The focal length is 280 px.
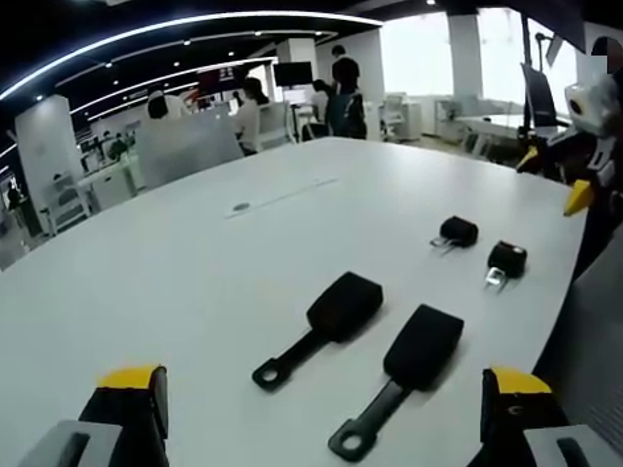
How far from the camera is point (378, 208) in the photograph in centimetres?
52.2

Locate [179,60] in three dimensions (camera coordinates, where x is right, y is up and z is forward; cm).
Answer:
(-321.4, 412.4, 521.8)

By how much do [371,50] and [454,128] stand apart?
256.3 cm

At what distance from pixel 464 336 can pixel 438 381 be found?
0.061m

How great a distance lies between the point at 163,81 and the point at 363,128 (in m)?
5.184

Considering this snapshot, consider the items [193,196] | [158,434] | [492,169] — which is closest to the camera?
[158,434]

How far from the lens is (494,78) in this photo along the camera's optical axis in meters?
3.129

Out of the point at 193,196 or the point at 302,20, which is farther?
the point at 302,20

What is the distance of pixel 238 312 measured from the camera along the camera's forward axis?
0.322 metres

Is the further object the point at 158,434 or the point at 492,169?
the point at 492,169

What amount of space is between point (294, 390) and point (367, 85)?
239.90 inches

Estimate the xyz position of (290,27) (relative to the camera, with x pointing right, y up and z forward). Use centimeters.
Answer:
(-50.2, 433.1, 471.2)

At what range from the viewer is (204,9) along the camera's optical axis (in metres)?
3.265

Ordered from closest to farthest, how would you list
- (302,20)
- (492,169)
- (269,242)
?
(269,242)
(492,169)
(302,20)

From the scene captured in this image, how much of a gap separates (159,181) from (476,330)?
3.978 ft

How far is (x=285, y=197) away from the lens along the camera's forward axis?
64.5 cm

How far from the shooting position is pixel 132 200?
922 mm

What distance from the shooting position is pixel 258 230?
0.511 m

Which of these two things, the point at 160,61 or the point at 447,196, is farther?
the point at 160,61

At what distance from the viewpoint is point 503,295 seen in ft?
0.880

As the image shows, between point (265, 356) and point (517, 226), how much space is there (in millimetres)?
443

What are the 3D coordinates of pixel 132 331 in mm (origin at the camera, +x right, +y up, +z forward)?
(-242, -130, 305)

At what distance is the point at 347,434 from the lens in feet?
0.566
